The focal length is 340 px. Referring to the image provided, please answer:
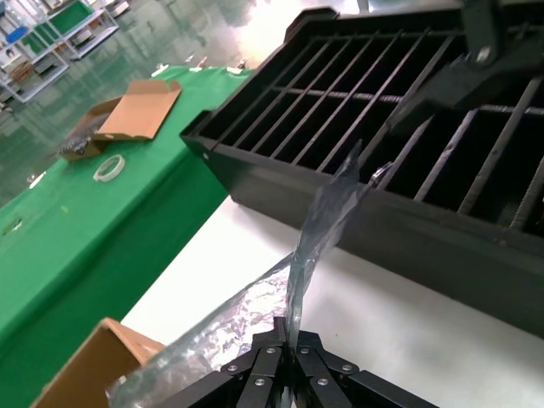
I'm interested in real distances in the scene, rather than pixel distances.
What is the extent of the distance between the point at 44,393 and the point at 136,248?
0.524 meters

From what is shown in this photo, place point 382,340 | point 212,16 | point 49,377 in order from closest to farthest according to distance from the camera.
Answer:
point 382,340
point 49,377
point 212,16

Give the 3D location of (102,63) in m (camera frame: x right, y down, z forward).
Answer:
(-2.466, -2.043, 4.891)

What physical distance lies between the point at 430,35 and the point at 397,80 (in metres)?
0.094

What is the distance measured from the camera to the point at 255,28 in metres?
3.194

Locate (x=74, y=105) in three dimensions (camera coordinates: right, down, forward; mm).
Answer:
(-2513, -1254, 4263)

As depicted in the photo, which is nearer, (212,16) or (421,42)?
(421,42)

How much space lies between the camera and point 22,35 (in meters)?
5.191

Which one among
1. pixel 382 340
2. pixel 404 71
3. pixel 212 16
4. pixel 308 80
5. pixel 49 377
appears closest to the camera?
pixel 382 340

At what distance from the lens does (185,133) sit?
1.608 feet

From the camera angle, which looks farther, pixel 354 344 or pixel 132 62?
pixel 132 62

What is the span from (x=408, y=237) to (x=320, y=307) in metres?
0.157

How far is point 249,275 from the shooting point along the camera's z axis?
49.3cm

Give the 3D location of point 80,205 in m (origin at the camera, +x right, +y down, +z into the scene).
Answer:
(-0.500, 0.005, 0.881)

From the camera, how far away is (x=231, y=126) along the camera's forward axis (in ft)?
1.666

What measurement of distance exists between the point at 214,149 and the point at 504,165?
321 mm

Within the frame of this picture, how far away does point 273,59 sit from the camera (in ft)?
1.801

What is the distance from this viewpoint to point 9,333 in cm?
68.4

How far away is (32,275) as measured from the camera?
0.765 meters

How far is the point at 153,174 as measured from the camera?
83.0 centimetres

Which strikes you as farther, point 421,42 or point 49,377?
point 49,377

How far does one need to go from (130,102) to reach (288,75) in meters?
0.716

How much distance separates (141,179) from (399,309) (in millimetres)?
675
